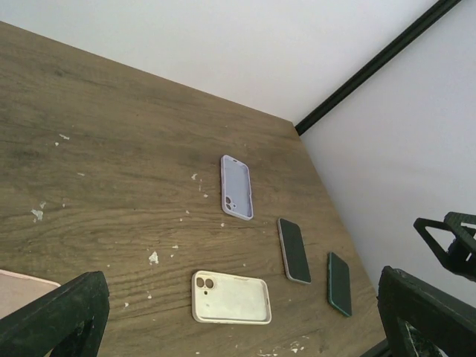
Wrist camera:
Suppose the image is cut in two down the middle and only the left piece is saved. Is the dark green phone at [340, 282] in the saved piece?

no

To set a sponge in the opposite half of the image from the dark green phone at [340, 282], should the robot put it in the left or right half?

left

